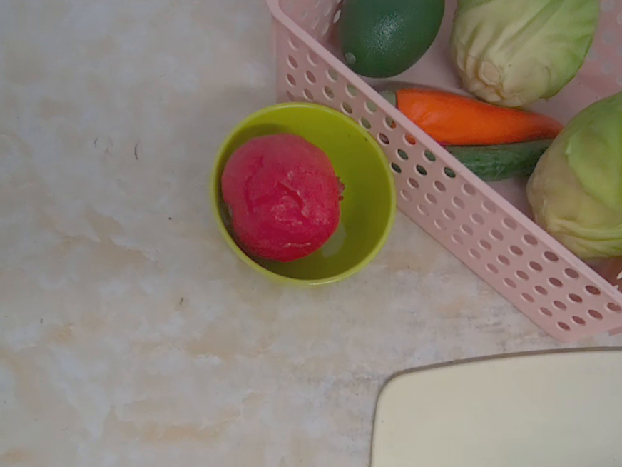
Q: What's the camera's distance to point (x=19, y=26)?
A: roughly 36.4 centimetres
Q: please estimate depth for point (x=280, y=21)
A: roughly 29.5 centimetres
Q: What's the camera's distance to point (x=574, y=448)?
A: roughly 30.5 centimetres
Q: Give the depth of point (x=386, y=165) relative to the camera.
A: roughly 30.3 centimetres
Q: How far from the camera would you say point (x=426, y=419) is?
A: roughly 29.8 centimetres
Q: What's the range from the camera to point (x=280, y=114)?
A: roughly 31.0 centimetres
